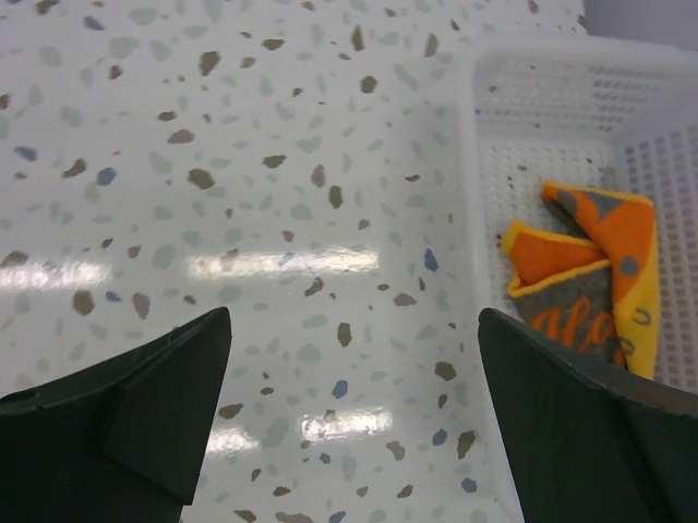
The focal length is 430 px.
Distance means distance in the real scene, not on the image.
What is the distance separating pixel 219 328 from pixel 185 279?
0.222 m

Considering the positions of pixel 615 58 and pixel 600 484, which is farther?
pixel 615 58

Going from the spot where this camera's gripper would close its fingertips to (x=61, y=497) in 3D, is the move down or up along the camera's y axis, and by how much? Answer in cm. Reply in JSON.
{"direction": "down", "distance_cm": 1.8}

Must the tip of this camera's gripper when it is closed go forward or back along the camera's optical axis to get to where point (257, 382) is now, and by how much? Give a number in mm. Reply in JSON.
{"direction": "forward", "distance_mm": 196}

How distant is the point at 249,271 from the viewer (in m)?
0.353

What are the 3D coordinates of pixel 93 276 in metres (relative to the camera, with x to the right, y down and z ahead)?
(-0.202, 0.006, 0.324)

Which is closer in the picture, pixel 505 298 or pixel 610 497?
pixel 610 497

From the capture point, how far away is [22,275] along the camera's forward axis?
0.313m

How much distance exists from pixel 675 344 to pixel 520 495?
0.388 metres

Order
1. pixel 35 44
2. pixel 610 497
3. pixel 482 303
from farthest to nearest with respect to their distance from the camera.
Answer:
pixel 35 44 > pixel 482 303 > pixel 610 497

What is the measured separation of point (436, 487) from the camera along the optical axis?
371 millimetres

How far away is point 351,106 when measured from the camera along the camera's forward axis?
390 millimetres

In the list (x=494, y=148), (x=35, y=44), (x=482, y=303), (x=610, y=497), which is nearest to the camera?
(x=610, y=497)

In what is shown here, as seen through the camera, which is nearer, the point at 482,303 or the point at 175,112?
the point at 482,303

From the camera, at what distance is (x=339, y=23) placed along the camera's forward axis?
39.6 centimetres

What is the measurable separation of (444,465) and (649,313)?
223 millimetres

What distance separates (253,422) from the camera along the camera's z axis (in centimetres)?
34.1

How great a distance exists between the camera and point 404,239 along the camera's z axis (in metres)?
0.388

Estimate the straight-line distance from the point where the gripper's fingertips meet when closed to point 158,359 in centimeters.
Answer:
6.8

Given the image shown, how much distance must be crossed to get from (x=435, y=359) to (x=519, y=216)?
16.0cm

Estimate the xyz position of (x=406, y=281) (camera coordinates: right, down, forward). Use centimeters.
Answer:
(4.3, 1.2, 38.5)

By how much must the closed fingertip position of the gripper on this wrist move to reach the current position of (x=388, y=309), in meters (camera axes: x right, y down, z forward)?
(0.029, 0.019, 0.228)

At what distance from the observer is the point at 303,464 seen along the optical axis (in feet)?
1.139

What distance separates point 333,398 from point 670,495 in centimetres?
31.3

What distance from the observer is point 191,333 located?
11.6 cm

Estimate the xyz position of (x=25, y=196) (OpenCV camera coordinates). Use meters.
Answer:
(-0.250, -0.054, 0.319)

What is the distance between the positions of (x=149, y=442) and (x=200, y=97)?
0.334m
